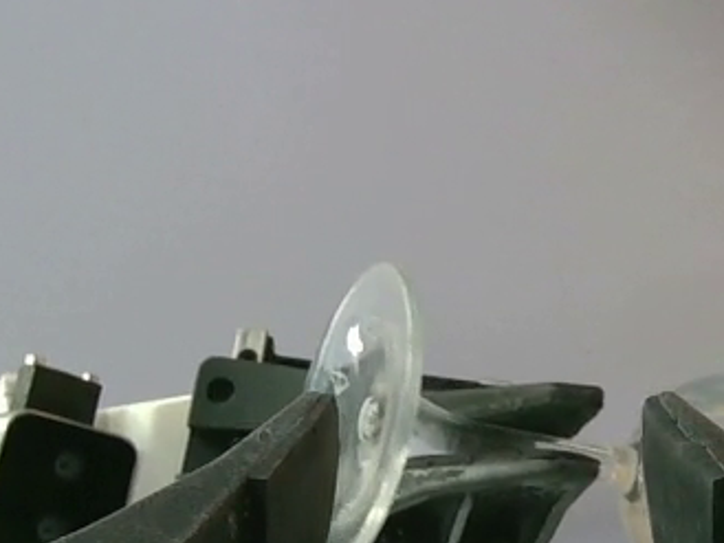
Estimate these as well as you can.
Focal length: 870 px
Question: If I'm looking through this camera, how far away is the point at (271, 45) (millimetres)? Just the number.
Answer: 675

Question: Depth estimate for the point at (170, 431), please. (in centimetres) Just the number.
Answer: 27

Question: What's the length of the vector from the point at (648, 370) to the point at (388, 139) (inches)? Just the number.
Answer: 12

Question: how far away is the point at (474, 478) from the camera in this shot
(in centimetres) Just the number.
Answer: 20

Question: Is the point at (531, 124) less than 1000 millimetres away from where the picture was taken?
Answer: yes

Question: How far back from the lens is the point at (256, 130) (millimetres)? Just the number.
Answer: 680

